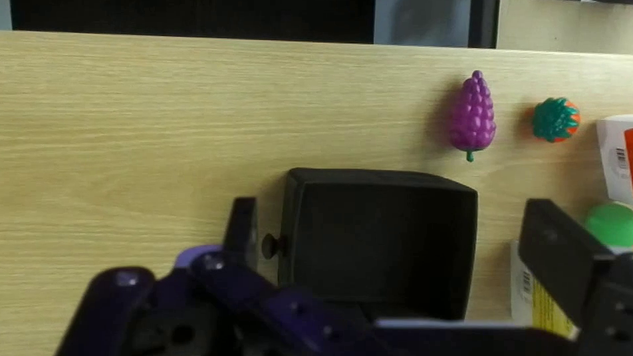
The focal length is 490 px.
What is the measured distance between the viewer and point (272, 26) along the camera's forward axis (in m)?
1.234

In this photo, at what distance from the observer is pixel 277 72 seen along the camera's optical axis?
0.461 metres

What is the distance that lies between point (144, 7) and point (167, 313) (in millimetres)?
1218

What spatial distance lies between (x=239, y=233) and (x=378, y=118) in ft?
1.223

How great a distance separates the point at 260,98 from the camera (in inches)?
18.19

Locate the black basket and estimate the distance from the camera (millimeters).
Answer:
[382,240], 500 millimeters

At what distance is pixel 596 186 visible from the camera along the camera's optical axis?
0.548 m

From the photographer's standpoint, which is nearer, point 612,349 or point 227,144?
point 612,349

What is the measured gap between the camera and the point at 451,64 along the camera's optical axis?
49.2 cm

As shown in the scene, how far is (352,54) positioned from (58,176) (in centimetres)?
29.7

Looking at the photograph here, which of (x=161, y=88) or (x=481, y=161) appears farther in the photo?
(x=481, y=161)

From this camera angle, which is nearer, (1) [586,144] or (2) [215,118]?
(2) [215,118]

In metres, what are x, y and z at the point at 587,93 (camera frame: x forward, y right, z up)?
(0.525, 0.288, 0.090)

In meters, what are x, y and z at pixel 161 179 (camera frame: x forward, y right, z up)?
(0.457, -0.147, -0.002)

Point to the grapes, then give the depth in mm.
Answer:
(473, 114), 463 mm

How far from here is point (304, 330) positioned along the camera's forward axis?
0.286 ft

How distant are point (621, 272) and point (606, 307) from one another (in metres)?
0.025

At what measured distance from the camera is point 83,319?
95 millimetres

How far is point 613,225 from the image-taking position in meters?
0.520
